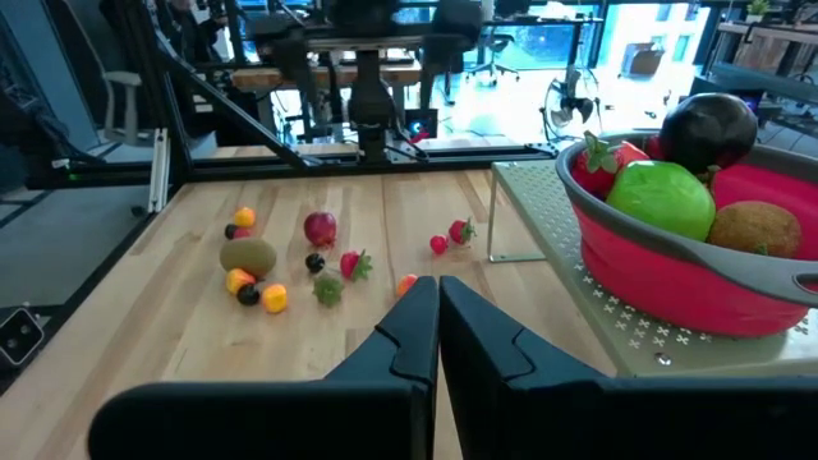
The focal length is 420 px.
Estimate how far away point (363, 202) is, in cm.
70.9
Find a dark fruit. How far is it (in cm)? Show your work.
Position in the image: (711, 125)
Edge pixels: (697, 95), (717, 165)
Apparent size = sqrt((717 - 697)^2 + (165 - 95)^2) = 73 px
Actual size: about 5.1 cm
Distance = focal length * actual size / apparent size = 420 * 5.1 / 73 = 29.3 cm
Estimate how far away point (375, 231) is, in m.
0.627
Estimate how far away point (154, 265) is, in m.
0.557
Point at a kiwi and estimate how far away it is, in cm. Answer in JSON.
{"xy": [754, 228], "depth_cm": 26.6}
